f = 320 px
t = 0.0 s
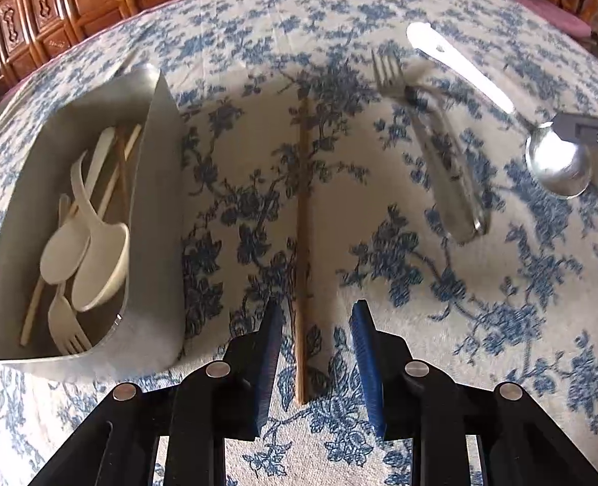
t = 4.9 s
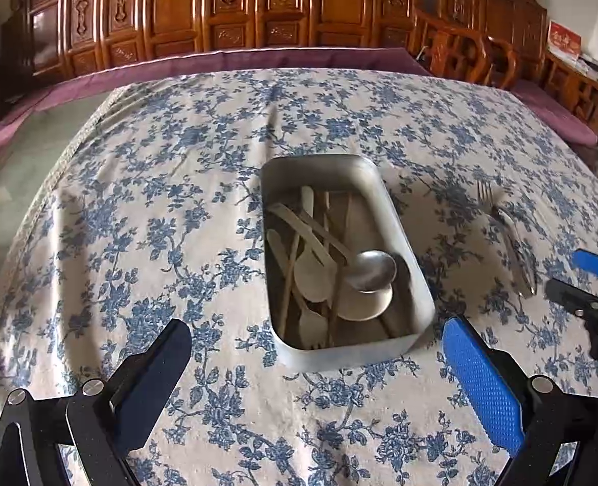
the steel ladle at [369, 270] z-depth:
0.259 meters
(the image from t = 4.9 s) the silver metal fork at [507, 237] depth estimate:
0.333 meters
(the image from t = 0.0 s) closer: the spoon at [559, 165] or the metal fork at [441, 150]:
The spoon
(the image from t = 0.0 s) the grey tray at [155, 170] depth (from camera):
0.155 meters
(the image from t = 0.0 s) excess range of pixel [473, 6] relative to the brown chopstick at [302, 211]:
0.153 meters
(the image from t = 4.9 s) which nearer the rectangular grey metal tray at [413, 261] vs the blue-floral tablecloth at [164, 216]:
The rectangular grey metal tray
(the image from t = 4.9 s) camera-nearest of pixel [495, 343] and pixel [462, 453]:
Pixel [462, 453]
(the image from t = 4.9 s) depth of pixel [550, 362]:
0.227 meters
